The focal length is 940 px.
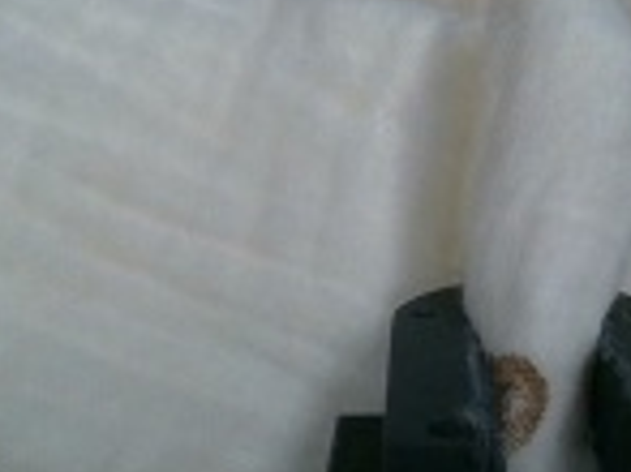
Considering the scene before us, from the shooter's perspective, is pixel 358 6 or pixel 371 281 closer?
pixel 371 281

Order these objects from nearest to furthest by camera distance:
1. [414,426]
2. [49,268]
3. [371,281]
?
[414,426], [371,281], [49,268]

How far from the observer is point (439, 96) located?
0.127m

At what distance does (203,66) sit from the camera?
0.137 m

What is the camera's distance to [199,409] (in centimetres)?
9.8

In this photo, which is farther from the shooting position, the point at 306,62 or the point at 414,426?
the point at 306,62

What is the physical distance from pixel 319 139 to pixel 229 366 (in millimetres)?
43

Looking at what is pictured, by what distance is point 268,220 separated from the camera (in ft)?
0.375

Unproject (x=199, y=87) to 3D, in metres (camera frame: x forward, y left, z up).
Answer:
(0.136, 0.016, 0.020)

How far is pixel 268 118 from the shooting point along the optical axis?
133mm

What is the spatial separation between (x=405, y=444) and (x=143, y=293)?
0.177 feet

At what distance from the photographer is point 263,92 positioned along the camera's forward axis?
135mm

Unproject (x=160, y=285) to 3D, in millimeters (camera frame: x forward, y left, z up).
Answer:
(116, 18, -6)

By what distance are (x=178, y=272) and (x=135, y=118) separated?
2.9 cm

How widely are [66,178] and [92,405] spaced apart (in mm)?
32

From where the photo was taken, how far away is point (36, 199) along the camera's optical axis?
0.128 metres

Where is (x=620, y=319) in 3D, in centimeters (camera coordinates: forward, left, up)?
(9.2, -3.1, -0.8)

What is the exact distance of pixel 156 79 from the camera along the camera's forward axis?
0.136m

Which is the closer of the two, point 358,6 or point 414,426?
point 414,426

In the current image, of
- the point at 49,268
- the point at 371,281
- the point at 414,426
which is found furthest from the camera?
the point at 49,268

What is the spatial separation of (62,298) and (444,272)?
0.049 metres

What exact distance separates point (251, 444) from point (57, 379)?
0.033 m

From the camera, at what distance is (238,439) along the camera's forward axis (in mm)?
96
